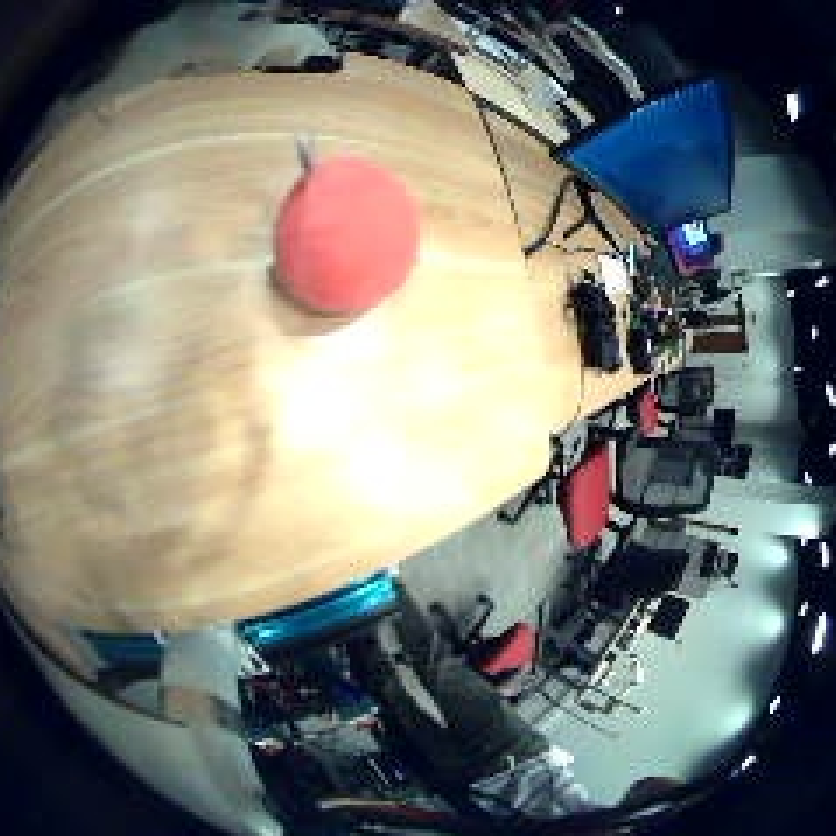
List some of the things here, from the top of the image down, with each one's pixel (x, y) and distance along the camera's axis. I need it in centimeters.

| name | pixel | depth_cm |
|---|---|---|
| red ball | [348, 232] | 14.9 |
| black bag | [592, 313] | 50.3 |
| black bag | [638, 341] | 70.2 |
| red office chair | [641, 407] | 155.9 |
| red office chair | [585, 491] | 98.0 |

